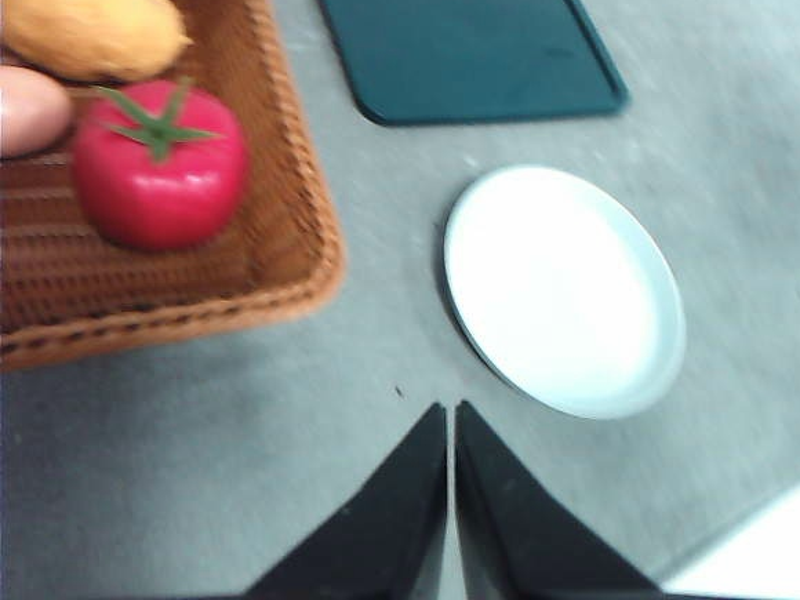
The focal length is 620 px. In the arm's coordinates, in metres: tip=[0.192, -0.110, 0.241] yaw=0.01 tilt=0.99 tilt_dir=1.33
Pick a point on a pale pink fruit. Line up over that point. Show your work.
Pale pink fruit: at (29, 105)
Where the gripper would land: (286, 578)
Error right in the picture ≈ -0.158 m
Error up in the picture ≈ 0.190 m
Picture right, in the arm's axes = (cos(yaw), sin(yaw)) = (cos(0.01), sin(0.01)) = (1.000, 0.010)
Picture up, in the arm's axes = (-sin(yaw), cos(yaw)) = (-0.010, 1.000)
Move = error right × picture right + error up × picture up = -0.158 × (1.000, 0.010) + 0.190 × (-0.010, 1.000) = (-0.160, 0.188) m
Target = tip + move = (0.192, -0.110) + (-0.160, 0.188) = (0.032, 0.078) m
Length of the move = √((-0.160)² + 0.188²) = 0.247 m
Lined up before the move (within 0.02 m)? 0.247 ≥ 0.02, so no
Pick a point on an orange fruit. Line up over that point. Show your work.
Orange fruit: at (86, 14)
Where the gripper would land: (286, 578)
Error right in the picture ≈ -0.146 m
Error up in the picture ≈ 0.237 m
Picture right, in the arm's axes = (cos(yaw), sin(yaw)) = (cos(0.01), sin(0.01)) = (1.000, 0.010)
Picture up, in the arm's axes = (-sin(yaw), cos(yaw)) = (-0.010, 1.000)
Move = error right × picture right + error up × picture up = -0.146 × (1.000, 0.010) + 0.237 × (-0.010, 1.000) = (-0.148, 0.236) m
Target = tip + move = (0.192, -0.110) + (-0.148, 0.236) = (0.044, 0.126) m
Length of the move = √((-0.148)² + 0.236²) = 0.279 m
Lined up before the move (within 0.02 m)? 0.279 ≥ 0.02, so no
